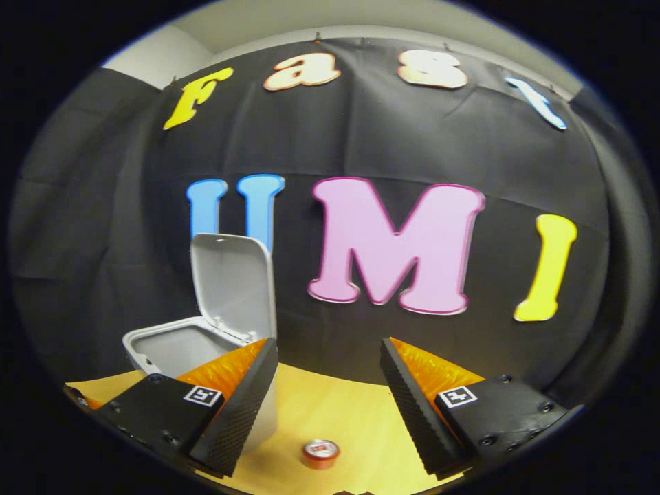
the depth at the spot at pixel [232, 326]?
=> 13.7 in
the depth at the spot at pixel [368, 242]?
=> 18.7 in
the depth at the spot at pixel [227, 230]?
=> 21.3 in
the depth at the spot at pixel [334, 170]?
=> 19.2 in
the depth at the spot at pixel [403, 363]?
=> 4.0 in
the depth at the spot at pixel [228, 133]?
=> 19.8 in
